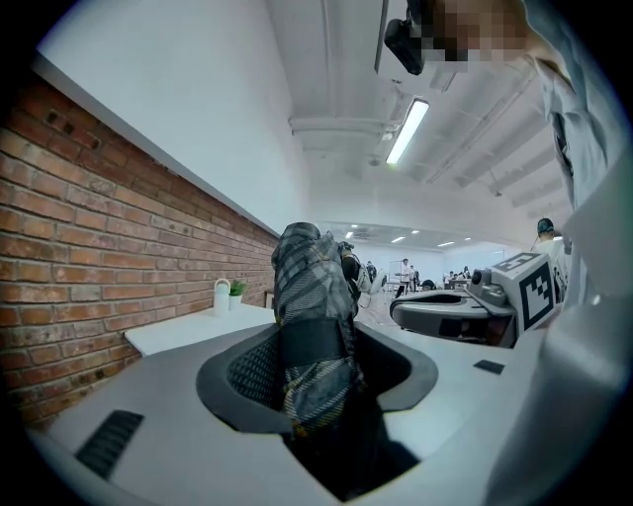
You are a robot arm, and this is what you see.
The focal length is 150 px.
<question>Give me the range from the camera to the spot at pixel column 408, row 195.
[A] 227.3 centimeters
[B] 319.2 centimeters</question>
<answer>B</answer>
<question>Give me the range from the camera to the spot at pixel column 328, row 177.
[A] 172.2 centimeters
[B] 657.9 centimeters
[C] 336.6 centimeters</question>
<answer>C</answer>
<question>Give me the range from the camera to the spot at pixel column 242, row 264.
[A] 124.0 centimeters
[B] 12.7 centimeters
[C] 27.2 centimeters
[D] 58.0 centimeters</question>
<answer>A</answer>
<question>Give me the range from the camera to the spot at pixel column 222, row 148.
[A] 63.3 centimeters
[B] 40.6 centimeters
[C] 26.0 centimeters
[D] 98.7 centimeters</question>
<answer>A</answer>
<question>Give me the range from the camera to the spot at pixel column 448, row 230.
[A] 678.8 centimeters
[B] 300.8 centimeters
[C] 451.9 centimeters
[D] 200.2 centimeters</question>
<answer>B</answer>
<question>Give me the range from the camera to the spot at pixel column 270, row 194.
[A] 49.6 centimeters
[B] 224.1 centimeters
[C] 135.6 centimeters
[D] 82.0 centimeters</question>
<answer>C</answer>
